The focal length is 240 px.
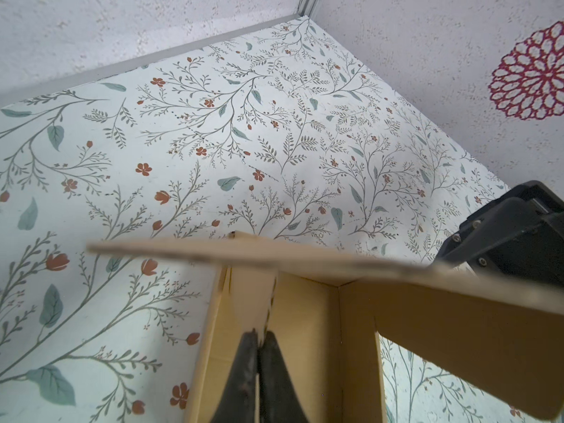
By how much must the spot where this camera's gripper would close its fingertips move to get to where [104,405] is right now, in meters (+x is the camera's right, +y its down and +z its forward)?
(-0.120, 0.083, 0.067)

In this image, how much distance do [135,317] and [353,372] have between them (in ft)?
0.671

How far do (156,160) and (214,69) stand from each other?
7.61 inches

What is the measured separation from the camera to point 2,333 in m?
0.154

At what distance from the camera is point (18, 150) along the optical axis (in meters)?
0.206

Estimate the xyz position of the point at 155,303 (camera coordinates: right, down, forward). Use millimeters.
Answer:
(-112, 76, 202)

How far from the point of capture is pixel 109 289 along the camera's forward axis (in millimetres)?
192

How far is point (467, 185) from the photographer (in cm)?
51.9

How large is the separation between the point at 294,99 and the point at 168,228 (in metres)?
0.301

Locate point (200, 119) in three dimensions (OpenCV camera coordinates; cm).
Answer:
(-11.2, -11.7, 31.1)

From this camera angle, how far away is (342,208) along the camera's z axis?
1.125ft

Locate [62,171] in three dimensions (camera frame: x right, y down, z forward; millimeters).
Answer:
(-216, -37, 214)

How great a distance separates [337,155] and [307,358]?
0.909 feet

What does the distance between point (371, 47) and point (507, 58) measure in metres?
0.278

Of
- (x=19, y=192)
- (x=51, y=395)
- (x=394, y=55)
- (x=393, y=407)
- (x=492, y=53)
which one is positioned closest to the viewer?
(x=51, y=395)

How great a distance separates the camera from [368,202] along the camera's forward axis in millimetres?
372

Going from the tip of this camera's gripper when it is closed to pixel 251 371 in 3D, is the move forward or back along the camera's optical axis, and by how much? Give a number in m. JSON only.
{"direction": "back", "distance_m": 0.024}

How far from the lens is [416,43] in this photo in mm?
596

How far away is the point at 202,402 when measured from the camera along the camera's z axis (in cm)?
18.5

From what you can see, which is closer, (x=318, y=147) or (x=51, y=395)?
(x=51, y=395)

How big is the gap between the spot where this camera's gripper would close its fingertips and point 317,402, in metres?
0.176

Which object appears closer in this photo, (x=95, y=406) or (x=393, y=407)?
(x=95, y=406)

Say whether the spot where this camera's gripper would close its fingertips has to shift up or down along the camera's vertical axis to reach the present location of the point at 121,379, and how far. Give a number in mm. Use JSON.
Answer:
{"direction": "down", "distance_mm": 71}

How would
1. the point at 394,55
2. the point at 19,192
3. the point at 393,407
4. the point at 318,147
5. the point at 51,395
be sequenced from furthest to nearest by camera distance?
the point at 394,55, the point at 318,147, the point at 393,407, the point at 19,192, the point at 51,395

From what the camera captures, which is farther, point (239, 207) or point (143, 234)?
point (239, 207)

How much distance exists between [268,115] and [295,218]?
167 millimetres

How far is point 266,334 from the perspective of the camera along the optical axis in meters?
0.092
